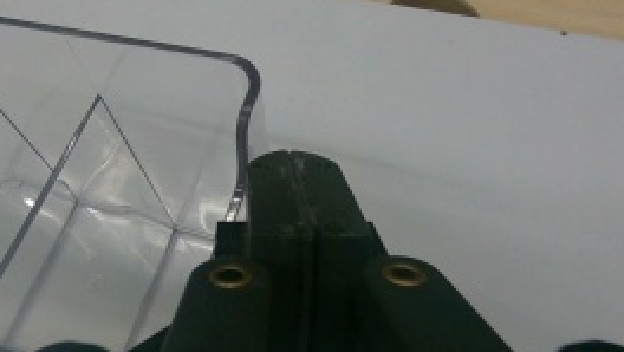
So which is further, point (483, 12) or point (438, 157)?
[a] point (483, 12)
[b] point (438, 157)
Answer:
a
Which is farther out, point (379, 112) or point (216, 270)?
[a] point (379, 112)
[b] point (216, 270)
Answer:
a
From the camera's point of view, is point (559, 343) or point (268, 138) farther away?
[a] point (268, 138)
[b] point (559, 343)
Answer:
a
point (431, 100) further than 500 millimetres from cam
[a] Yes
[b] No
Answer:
b
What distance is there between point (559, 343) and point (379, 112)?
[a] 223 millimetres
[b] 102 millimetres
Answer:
b
